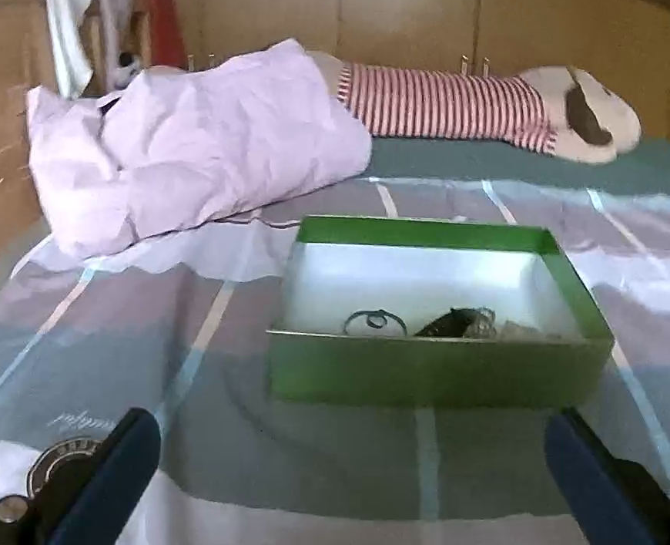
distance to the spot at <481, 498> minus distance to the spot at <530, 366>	-0.047 m
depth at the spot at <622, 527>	0.067 m
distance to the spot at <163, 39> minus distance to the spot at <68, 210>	0.520 m
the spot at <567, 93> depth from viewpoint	1.010 m
